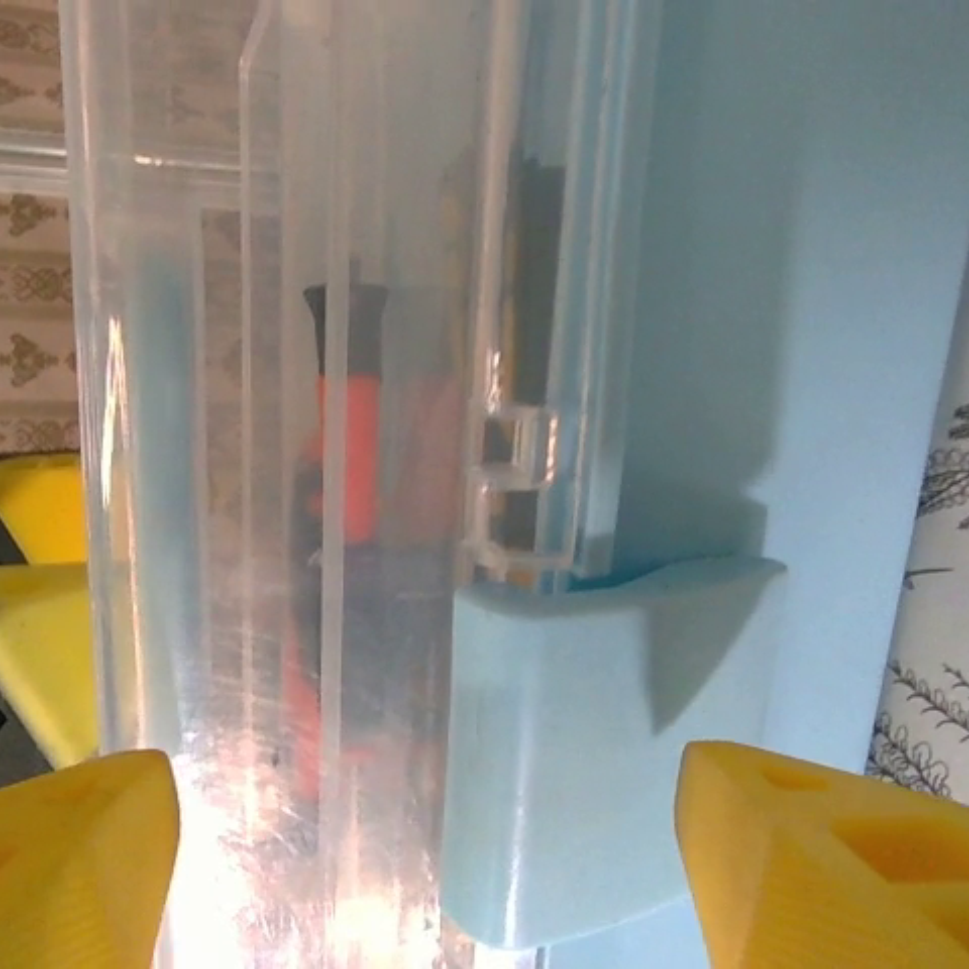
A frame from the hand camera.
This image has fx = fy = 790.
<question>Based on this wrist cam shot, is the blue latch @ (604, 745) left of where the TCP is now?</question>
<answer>No</answer>
